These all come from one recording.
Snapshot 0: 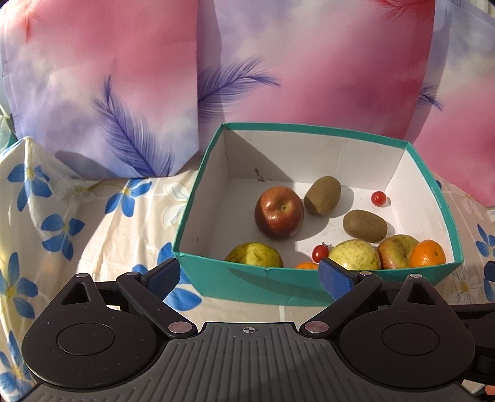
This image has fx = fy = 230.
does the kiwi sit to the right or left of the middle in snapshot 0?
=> right
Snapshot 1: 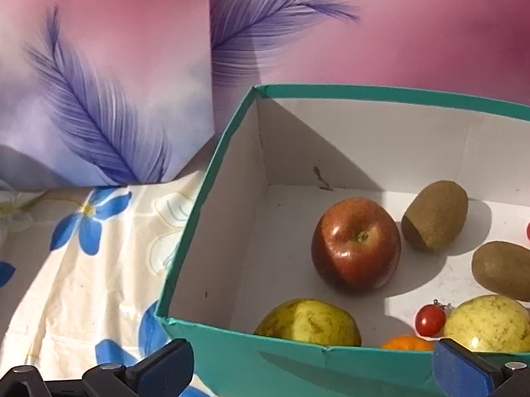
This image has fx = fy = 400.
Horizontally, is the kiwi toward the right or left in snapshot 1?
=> right
